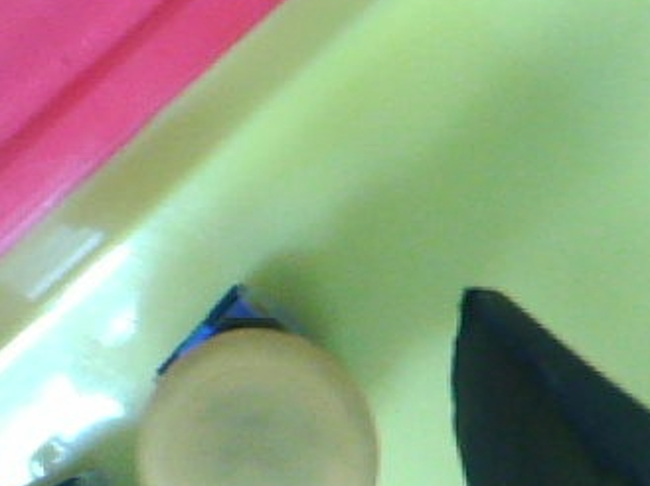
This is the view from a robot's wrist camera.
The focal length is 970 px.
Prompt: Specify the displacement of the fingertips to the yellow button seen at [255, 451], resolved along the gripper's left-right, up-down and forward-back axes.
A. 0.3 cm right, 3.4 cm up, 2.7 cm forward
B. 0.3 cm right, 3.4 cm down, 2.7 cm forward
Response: B

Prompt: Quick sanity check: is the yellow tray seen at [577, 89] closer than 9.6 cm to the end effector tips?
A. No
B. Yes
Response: A

